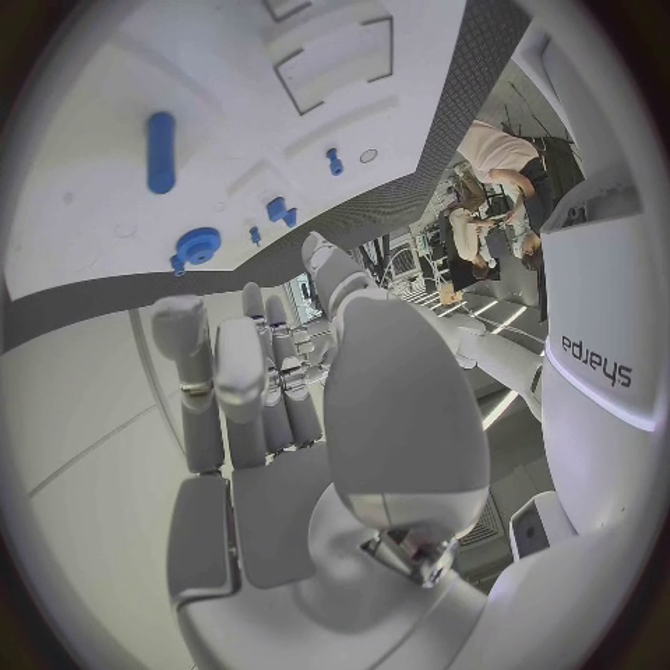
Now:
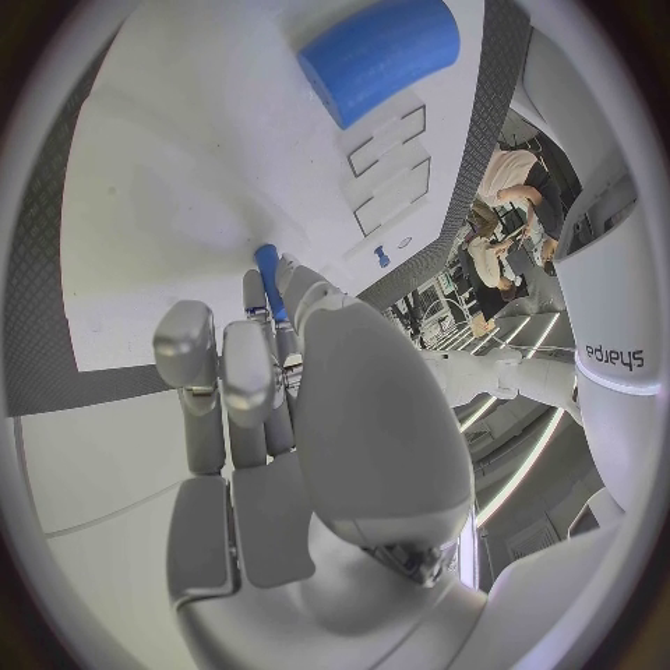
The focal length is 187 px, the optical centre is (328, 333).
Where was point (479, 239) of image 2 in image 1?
[462, 210]
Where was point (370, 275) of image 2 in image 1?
[324, 190]
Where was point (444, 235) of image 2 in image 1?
[422, 173]
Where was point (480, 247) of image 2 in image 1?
[462, 219]
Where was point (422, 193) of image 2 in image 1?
[384, 73]
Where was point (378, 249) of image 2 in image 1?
[331, 151]
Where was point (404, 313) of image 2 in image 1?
[373, 261]
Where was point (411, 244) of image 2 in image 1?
[377, 162]
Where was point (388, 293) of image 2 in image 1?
[353, 227]
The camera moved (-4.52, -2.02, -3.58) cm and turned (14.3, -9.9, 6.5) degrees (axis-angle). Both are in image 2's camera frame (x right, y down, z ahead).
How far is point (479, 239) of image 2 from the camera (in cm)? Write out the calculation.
Match in image 1: (462, 210)
Lens distortion: too large to triangulate
Depth ≈ 143.5 cm
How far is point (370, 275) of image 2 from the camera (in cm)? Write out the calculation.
Match in image 1: (324, 190)
Lens distortion: too large to triangulate
Depth ≈ 30.2 cm
